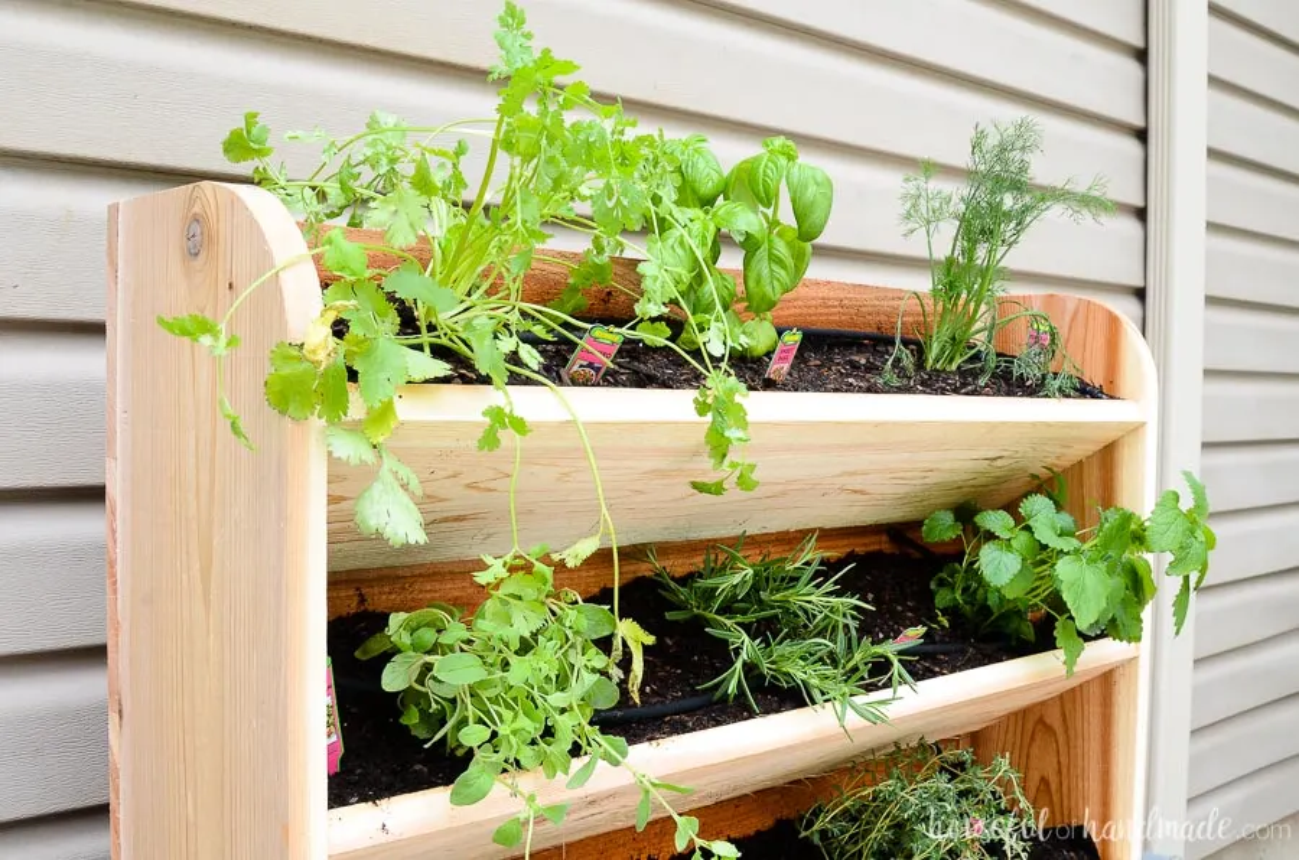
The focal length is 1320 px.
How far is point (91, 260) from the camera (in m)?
0.99
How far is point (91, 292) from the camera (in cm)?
99.1
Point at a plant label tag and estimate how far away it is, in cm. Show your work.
Pixel: (332, 720)
Endpoints: (326, 657), (335, 772)
Apparent span = sqrt((335 - 326)**2 + (772 - 657)**2) = 115 px
Actual span ~ 7.2 cm
Distance = focal length * actual span / apparent span = 1320 * 7.2 / 115 = 82.6 cm
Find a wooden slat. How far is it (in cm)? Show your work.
Pixel: (774, 427)
Endpoints: (335, 479), (1149, 393)
Apparent span = sqrt((1149 - 335)**2 + (479 - 393)**2) = 819 px
Actual span ~ 63.3 cm
Distance = focal length * actual span / apparent span = 1320 * 63.3 / 819 = 102.0 cm
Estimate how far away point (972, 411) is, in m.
1.05
